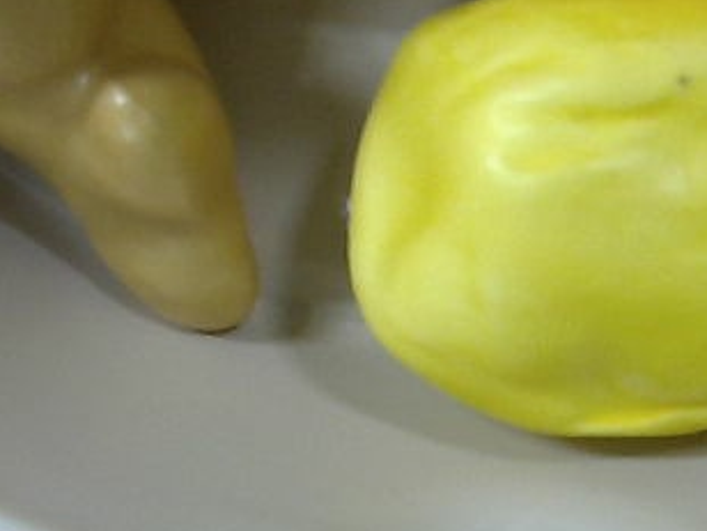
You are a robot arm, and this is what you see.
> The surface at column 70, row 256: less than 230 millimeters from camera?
yes
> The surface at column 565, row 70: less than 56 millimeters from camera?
no
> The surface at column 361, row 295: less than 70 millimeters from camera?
no
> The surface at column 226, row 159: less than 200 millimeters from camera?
yes
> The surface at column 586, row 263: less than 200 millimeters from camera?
yes
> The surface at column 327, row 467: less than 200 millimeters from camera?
yes
